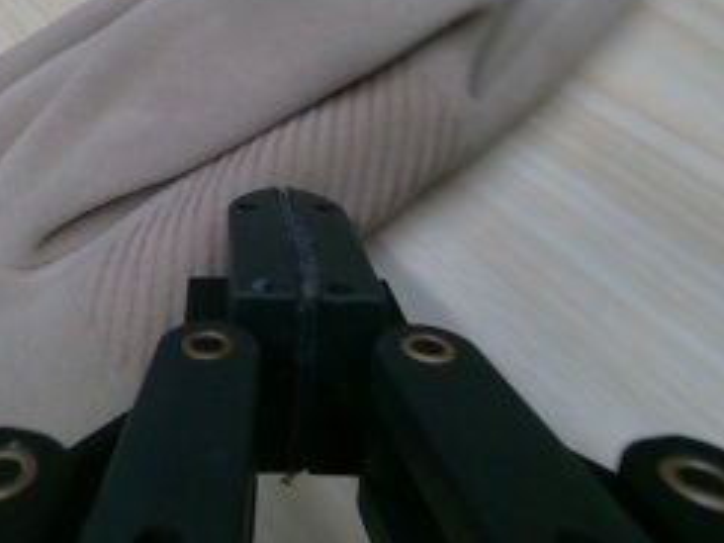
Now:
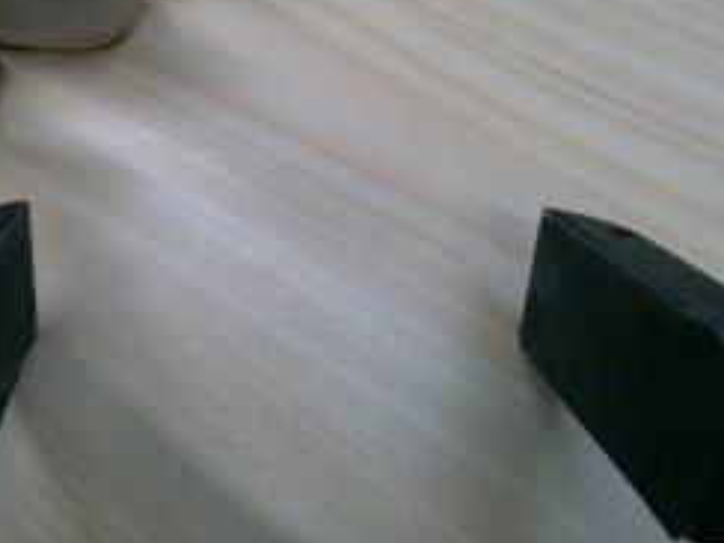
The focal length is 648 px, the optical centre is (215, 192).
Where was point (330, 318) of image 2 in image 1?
[646, 266]
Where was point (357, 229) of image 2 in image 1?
[678, 189]
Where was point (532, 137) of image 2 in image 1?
out of view
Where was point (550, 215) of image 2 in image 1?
on the gripper
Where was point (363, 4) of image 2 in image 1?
out of view
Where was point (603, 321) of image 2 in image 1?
on the gripper
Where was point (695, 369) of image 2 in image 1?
on the gripper
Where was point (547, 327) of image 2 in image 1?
on the gripper
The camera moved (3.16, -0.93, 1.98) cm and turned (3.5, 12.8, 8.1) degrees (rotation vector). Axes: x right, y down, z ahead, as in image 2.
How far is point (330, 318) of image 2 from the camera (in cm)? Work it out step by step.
Match in image 1: (646, 266)
Lens distortion: small
With the camera's turn undone = (646, 266) rotated by (-3.5, -12.8, -8.1) degrees = (471, 250)
Shift in x = 471 - 330 = 141 px
Pixels from centre = 471 - 215 = 256 px
Depth = (focal length * move right - pixels from centre * move ahead) / shift = (648 * 3.16 - 256 * 1.98) / 141 = (2047.68 - 506.88) / 141 = 1540.8 / 141 = 10.9 cm
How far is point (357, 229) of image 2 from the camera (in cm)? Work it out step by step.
Match in image 1: (678, 189)
Lens distortion: small
With the camera's turn undone = (678, 189) rotated by (-3.5, -12.8, -8.1) degrees = (485, 179)
Shift in x = 485 - 357 = 128 px
Pixels from centre = 485 - 215 = 270 px
Depth = (focal length * move right - pixels from centre * move ahead) / shift = (648 * 3.16 - 270 * 1.98) / 128 = (2047.68 - 534.6) / 128 = 1513.08 / 128 = 11.8 cm
